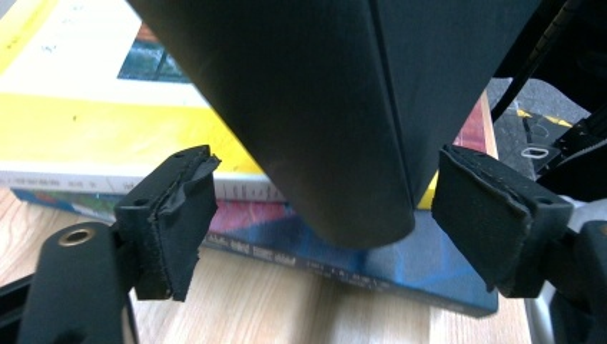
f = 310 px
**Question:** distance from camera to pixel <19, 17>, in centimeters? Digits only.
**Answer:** 16.6

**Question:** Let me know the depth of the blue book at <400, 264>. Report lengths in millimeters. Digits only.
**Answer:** 130

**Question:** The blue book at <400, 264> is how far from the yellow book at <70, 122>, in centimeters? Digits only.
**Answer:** 15.3

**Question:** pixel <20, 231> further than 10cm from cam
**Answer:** Yes

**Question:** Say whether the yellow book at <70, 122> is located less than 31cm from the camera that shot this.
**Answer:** Yes

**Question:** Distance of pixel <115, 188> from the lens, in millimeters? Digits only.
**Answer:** 125

